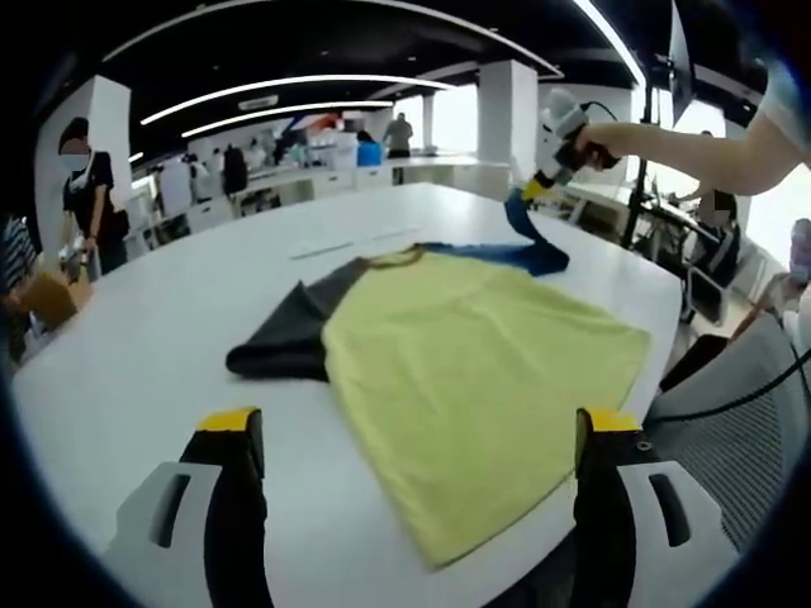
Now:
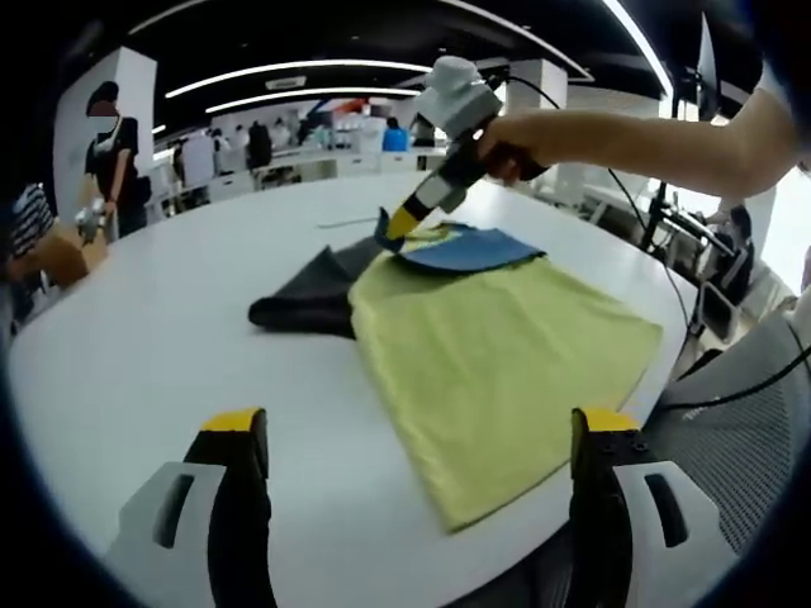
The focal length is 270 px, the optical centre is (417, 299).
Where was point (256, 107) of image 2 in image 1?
[230, 128]
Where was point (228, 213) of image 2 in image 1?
[207, 245]
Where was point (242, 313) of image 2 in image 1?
[221, 360]
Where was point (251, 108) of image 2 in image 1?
[225, 130]
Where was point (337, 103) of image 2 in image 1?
[311, 119]
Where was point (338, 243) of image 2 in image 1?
[312, 277]
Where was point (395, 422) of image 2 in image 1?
[375, 467]
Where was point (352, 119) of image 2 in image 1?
[327, 135]
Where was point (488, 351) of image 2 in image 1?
[466, 384]
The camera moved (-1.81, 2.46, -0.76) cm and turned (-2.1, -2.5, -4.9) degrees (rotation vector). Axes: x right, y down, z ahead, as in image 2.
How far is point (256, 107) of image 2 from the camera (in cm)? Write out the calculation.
In image 1: (230, 128)
Lens distortion: too large to triangulate
Depth: about 400.0 cm
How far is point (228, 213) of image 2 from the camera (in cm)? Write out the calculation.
In image 1: (207, 245)
Lens distortion: too large to triangulate
Depth: about 63.3 cm
